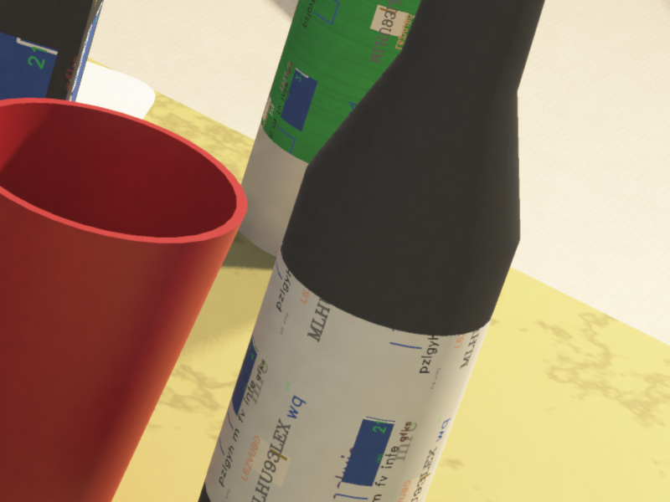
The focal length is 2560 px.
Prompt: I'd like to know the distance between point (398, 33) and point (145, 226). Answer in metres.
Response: roughly 0.186 m

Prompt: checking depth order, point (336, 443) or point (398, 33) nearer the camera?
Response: Point (336, 443) is nearer the lens.

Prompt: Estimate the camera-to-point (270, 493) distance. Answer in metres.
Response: That's 0.688 m.

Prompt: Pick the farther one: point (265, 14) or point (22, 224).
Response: I'd go with point (265, 14).

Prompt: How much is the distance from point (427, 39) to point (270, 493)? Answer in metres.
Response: I get 0.132 m.

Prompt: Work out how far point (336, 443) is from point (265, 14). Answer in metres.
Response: It's about 2.701 m.

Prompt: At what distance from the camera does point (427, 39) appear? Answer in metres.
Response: Approximately 0.649 m.

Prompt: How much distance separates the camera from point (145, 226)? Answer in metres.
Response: Roughly 0.758 m from the viewpoint.

